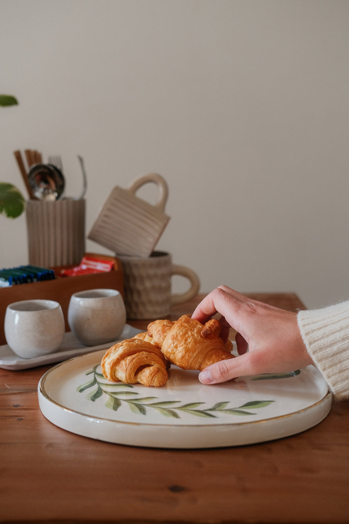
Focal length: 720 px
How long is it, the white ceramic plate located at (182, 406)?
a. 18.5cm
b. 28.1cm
b
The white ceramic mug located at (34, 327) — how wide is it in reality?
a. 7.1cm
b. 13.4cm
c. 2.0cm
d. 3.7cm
a
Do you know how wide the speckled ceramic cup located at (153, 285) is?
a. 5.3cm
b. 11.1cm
b
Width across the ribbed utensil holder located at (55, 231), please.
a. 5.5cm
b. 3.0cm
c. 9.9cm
c
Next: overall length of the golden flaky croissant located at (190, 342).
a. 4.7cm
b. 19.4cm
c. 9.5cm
c
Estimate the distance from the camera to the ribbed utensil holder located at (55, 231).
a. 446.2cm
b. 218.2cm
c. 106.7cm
c
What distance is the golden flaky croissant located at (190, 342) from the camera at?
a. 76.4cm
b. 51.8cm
a
